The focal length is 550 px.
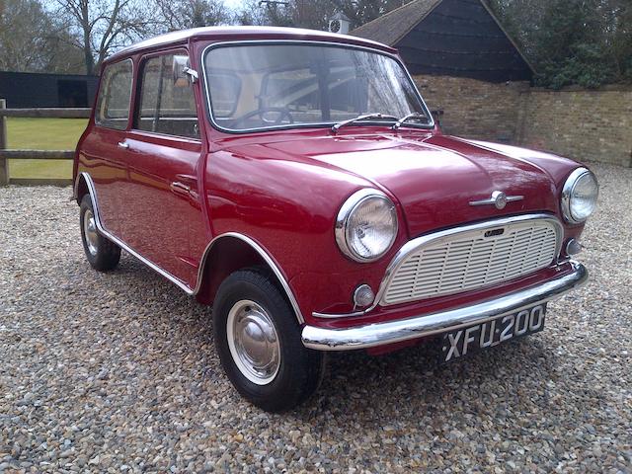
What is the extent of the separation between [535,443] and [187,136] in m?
2.28

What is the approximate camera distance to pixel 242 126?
2891 mm

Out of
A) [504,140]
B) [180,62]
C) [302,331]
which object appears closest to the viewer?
[302,331]

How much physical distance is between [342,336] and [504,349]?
1.53 meters

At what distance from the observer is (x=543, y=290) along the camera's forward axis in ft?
8.59

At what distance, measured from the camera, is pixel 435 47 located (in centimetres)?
1522

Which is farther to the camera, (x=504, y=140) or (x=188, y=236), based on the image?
(x=504, y=140)

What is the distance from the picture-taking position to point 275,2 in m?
27.1

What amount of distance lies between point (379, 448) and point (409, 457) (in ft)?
0.42

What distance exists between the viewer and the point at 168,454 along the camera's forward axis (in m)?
2.28

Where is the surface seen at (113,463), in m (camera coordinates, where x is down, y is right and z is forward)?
(0.91, -0.82, 2.22)

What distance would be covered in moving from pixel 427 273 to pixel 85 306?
2.66m

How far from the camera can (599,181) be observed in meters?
11.0

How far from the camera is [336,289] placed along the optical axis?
2145 millimetres

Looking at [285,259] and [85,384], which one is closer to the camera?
[285,259]

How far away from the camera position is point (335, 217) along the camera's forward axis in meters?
2.07

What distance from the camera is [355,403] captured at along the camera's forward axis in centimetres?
264

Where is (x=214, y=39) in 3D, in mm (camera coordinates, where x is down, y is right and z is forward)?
(-1062, -546, 2973)

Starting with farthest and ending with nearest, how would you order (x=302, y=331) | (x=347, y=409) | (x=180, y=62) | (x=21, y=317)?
1. (x=21, y=317)
2. (x=180, y=62)
3. (x=347, y=409)
4. (x=302, y=331)

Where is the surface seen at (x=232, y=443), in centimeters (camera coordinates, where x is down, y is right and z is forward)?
(88, -36, 235)

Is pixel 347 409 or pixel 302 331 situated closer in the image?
pixel 302 331

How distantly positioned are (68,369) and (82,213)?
2094 millimetres

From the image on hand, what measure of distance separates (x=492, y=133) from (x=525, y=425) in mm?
15143
